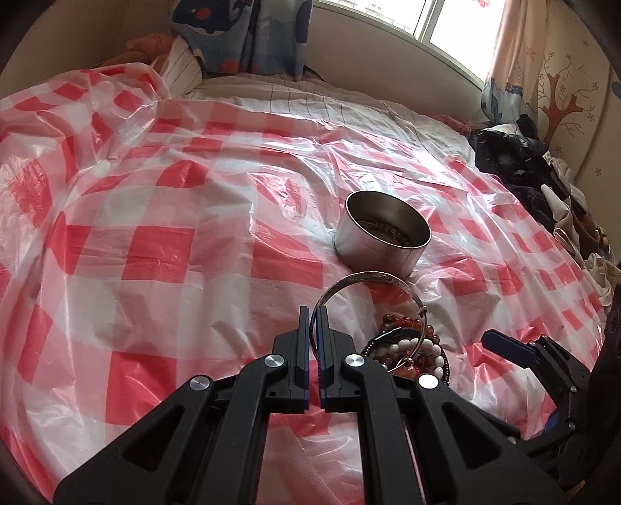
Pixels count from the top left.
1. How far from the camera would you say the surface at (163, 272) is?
15.6 centimeters.
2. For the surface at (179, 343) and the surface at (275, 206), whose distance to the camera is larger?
The surface at (275, 206).
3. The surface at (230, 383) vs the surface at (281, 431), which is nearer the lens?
The surface at (230, 383).
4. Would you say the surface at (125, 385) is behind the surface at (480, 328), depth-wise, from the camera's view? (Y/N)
N.
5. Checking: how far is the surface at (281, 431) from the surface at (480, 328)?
22.9 centimeters.
